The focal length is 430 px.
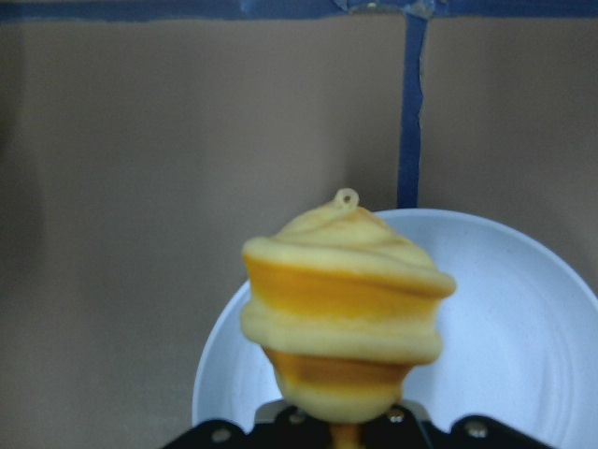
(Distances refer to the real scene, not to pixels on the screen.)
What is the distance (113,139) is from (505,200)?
0.188 metres

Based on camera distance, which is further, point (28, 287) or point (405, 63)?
point (28, 287)

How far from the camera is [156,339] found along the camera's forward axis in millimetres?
221

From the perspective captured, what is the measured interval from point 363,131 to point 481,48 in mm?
63

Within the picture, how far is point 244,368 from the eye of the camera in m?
0.219

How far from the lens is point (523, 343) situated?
215mm

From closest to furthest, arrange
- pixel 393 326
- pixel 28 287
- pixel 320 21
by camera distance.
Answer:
1. pixel 393 326
2. pixel 320 21
3. pixel 28 287

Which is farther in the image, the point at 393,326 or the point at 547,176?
the point at 547,176

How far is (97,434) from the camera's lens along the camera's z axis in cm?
23.2

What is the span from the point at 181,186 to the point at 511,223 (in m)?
0.159

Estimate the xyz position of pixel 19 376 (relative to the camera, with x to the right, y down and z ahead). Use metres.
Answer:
(-0.148, 0.079, 0.227)

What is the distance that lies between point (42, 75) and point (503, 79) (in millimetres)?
212

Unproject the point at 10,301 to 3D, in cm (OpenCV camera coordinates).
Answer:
(-14.8, 3.9, 22.0)

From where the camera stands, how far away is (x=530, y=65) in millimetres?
195

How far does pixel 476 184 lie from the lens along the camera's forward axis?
0.205m

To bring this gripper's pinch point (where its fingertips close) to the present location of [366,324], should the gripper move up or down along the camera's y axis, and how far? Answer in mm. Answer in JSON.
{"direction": "up", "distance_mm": 34}

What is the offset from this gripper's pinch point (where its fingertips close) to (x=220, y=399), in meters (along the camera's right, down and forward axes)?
(-0.053, 0.030, 0.059)

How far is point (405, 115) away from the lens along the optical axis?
0.654 feet

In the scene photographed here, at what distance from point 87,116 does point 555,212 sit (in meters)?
0.227

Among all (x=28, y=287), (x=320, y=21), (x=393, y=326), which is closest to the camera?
(x=393, y=326)

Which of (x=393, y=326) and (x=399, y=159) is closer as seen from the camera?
(x=393, y=326)

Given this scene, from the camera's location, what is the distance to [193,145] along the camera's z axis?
0.204m

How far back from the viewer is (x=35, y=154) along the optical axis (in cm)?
20.8

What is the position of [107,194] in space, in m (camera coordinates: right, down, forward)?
(-0.093, -0.015, 0.209)

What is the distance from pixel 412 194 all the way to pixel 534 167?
58 millimetres

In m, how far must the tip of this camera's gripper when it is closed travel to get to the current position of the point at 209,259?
0.088

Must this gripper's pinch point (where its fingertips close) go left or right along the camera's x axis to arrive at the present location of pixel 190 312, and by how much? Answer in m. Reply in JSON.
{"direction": "left", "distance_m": 0.068}
